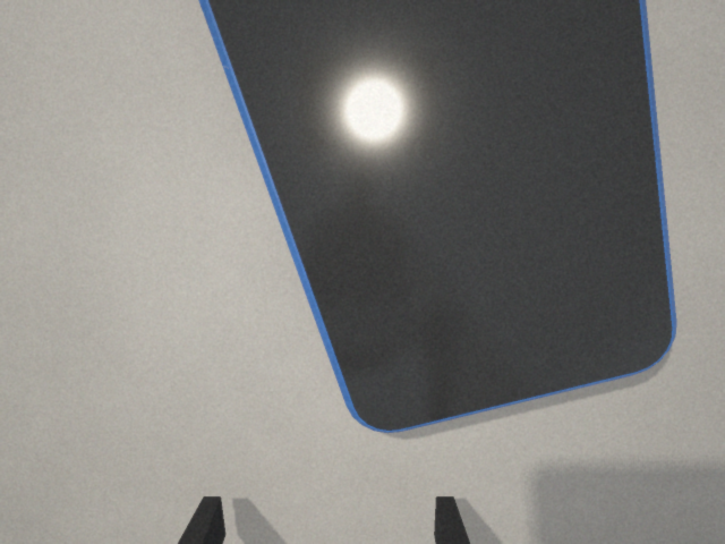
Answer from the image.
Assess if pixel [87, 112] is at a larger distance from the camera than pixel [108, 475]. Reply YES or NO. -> NO
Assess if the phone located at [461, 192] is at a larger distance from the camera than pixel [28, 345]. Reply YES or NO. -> NO
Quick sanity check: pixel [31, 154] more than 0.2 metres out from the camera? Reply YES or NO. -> NO
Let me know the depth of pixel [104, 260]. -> 0.102 metres
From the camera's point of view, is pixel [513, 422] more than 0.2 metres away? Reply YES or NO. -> NO
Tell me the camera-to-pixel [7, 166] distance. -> 0.096 metres
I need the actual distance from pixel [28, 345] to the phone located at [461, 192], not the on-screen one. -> 0.105 metres
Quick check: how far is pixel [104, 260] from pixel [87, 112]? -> 0.031 metres
